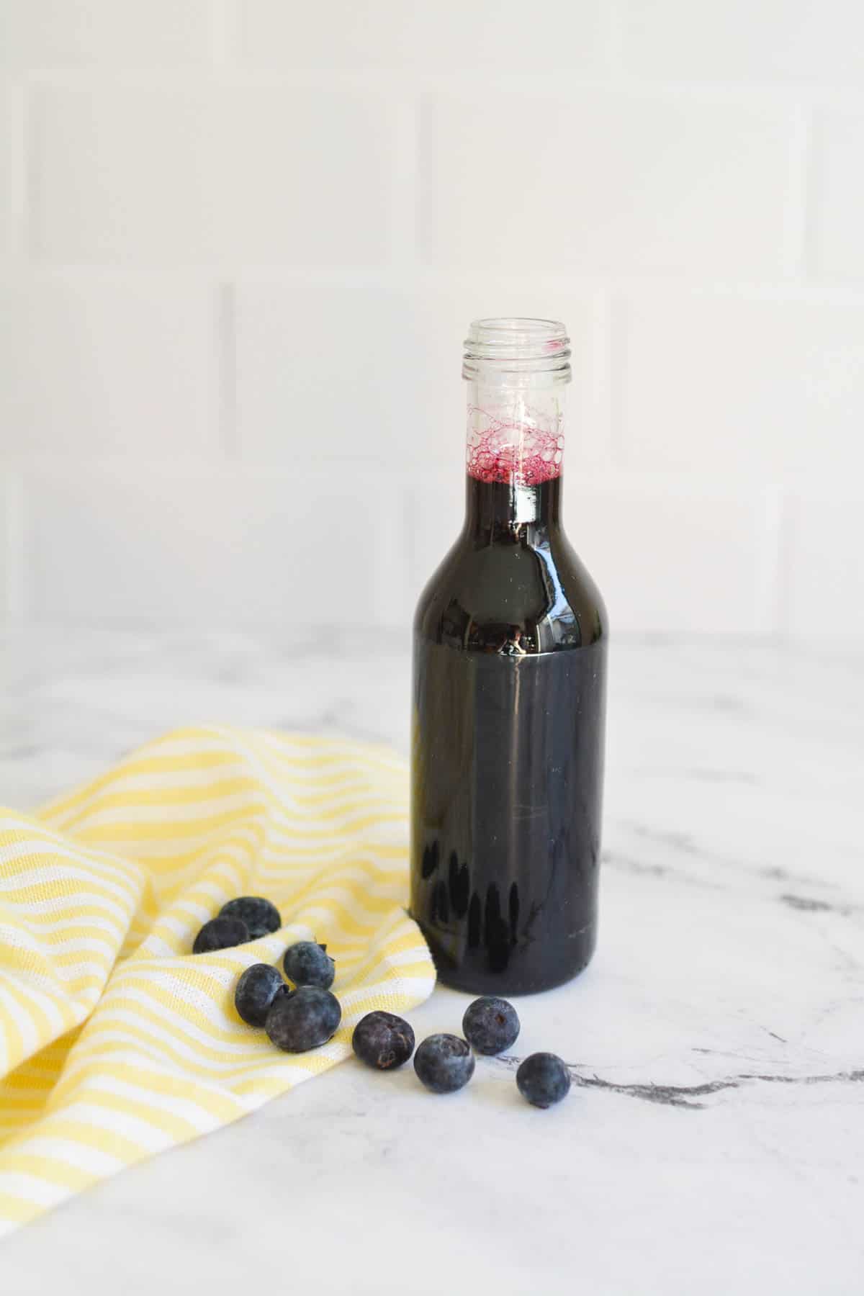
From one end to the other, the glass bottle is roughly seven inches.
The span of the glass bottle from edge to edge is two inches.
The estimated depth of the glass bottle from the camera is twenty-three inches.
